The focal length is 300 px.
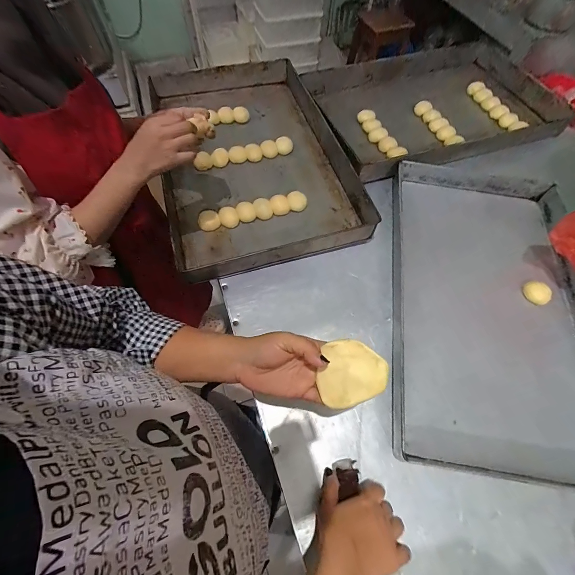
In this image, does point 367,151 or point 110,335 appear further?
point 367,151

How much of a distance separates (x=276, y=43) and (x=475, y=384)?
2553 mm

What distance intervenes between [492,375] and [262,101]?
102.5 centimetres

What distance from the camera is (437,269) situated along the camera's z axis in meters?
0.804

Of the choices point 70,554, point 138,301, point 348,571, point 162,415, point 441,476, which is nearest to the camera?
point 70,554

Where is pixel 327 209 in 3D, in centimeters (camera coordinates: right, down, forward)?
(9.2, -18.2, 69.4)

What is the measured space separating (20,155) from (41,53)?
0.494 feet

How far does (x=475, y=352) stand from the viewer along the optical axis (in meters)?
0.588

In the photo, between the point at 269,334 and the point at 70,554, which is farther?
the point at 269,334

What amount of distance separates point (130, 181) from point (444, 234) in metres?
0.748

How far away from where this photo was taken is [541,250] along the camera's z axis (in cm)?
66.4

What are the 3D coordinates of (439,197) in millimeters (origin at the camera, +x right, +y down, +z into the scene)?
(386, -228, 756)

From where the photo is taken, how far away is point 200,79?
0.893 metres

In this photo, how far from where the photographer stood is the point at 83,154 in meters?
0.435

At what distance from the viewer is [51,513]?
112 mm

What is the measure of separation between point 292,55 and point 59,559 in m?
2.829

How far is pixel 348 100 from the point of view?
0.933 metres

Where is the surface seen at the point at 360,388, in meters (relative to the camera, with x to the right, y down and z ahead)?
(0.083, 0.115, 0.336)

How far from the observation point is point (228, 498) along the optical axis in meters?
0.233

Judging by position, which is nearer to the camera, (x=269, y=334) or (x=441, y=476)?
(x=269, y=334)

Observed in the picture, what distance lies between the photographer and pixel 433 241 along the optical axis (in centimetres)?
80.8

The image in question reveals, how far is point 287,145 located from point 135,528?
2.660ft

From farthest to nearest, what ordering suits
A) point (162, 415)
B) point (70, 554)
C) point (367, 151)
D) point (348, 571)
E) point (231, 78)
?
point (231, 78), point (367, 151), point (348, 571), point (162, 415), point (70, 554)
